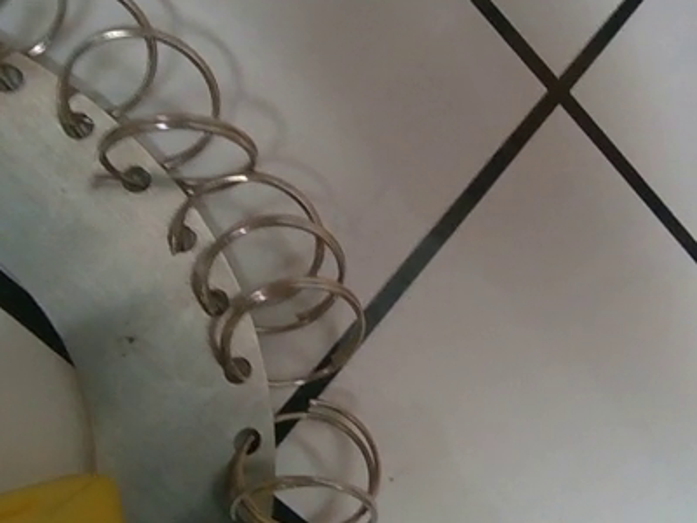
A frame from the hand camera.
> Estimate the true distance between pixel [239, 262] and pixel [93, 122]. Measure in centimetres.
about 3.2 cm
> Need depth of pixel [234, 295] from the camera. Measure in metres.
about 0.118 m
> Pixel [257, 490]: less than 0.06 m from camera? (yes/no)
no
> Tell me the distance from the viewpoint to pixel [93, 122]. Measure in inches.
about 4.5 in
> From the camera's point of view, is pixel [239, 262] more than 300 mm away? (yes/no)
no
